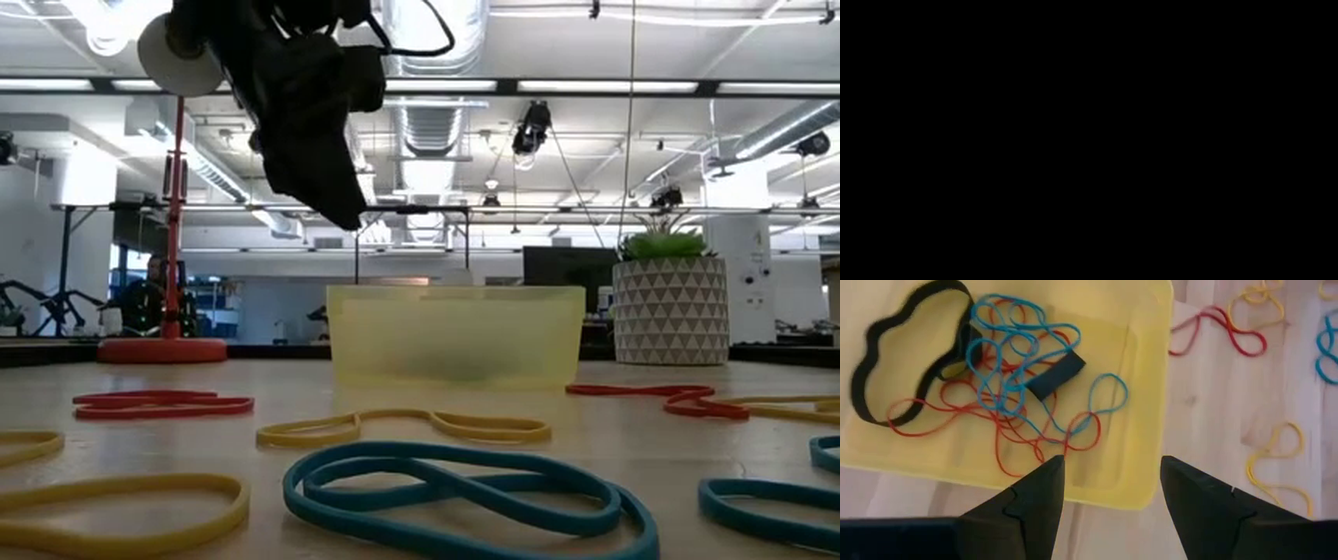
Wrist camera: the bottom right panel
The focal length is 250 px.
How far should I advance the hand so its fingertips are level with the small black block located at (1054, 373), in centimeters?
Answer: 12.5 cm in the pointing direction.
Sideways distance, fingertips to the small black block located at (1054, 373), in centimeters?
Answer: Probably 4.3 cm left.
